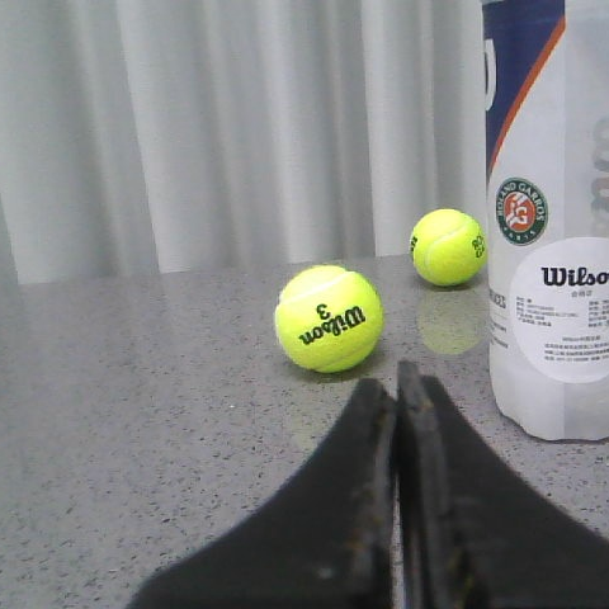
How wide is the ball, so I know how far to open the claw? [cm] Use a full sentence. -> In reality, the ball is 7 centimetres wide.
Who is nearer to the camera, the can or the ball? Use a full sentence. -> Between the can and the ball, the lens is nearest to the can.
